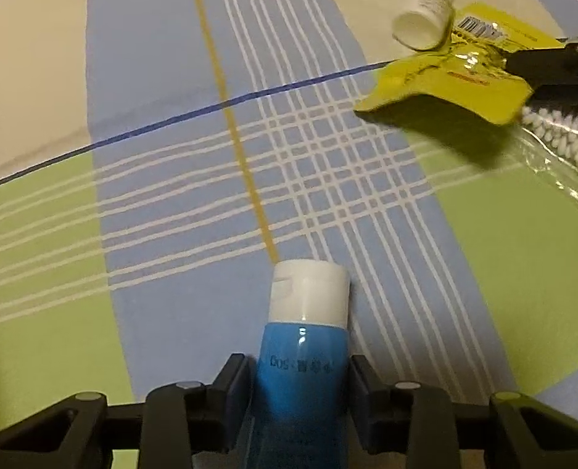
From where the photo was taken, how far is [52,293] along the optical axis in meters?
0.18

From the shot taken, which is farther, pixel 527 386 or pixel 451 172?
pixel 451 172

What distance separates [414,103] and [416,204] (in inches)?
2.23

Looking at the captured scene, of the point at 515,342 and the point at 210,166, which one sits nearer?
the point at 515,342

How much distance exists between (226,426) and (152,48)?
205 mm

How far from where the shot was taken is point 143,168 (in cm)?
20.1

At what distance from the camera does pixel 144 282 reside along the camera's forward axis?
18.0 centimetres

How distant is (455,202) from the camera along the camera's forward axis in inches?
7.61

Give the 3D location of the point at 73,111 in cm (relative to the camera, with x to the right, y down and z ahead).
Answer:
(-11.2, -6.5, 21.4)

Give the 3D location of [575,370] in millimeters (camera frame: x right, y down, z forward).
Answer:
(122, 57, 163)

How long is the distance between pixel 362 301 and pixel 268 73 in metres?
0.12

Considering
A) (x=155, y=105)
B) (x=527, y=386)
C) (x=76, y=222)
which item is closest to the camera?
(x=527, y=386)

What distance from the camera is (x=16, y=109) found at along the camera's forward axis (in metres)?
0.22

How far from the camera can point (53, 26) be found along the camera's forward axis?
241 millimetres

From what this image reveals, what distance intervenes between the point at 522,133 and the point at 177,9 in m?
0.20

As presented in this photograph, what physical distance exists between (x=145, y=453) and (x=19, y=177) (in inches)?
7.23

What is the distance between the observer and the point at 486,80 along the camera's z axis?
0.19 m

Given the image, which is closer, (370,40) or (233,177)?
(233,177)

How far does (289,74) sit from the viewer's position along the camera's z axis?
221mm

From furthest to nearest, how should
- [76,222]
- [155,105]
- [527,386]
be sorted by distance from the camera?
[155,105]
[76,222]
[527,386]

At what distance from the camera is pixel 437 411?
3.29 inches

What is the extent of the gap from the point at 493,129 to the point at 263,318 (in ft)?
0.47

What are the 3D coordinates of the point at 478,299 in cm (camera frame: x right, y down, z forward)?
(7.8, 2.6, 17.6)
